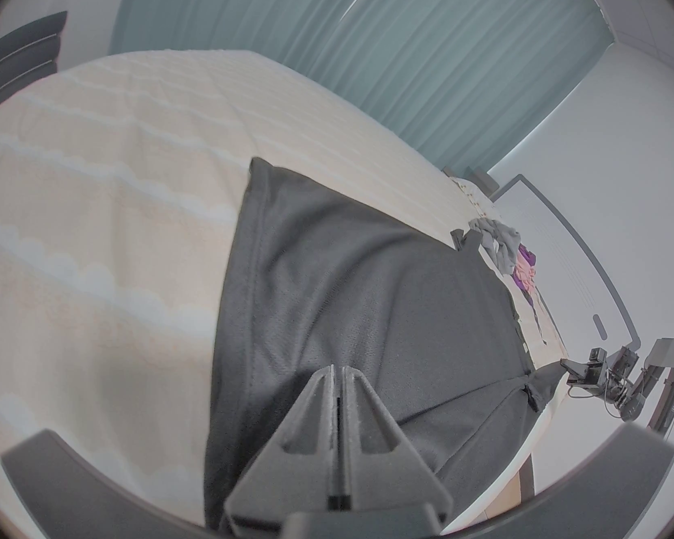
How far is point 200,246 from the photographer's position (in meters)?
0.116

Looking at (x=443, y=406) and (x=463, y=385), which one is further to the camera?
(x=463, y=385)

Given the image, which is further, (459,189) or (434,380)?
(459,189)

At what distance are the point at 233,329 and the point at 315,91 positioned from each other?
0.913 m

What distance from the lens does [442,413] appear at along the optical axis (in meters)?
0.137

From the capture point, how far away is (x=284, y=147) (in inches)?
9.63

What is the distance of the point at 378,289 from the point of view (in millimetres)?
177

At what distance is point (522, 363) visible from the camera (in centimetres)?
30.9

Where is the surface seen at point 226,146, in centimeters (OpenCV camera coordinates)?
(-11.3, -12.5, 18.1)

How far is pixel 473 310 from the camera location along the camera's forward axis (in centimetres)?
27.7

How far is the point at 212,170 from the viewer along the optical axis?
153 mm

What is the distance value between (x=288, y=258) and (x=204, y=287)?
0.187 ft

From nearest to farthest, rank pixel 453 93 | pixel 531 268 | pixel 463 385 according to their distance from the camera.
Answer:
pixel 463 385 → pixel 531 268 → pixel 453 93

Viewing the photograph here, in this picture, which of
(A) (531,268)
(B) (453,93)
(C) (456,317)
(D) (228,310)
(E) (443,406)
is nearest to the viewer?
(D) (228,310)

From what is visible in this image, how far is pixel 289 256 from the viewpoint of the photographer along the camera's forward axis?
143mm

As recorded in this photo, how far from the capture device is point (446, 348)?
19.3cm

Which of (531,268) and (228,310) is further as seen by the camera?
(531,268)

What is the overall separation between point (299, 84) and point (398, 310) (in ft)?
2.755

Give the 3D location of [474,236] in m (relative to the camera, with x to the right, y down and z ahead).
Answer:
(0.345, -0.081, 0.466)

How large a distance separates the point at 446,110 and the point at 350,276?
5.848 feet

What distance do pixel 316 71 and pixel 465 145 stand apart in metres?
1.318

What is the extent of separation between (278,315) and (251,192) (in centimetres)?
10.5

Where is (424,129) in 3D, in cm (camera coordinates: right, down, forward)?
(67.3, -107.6, 136.1)
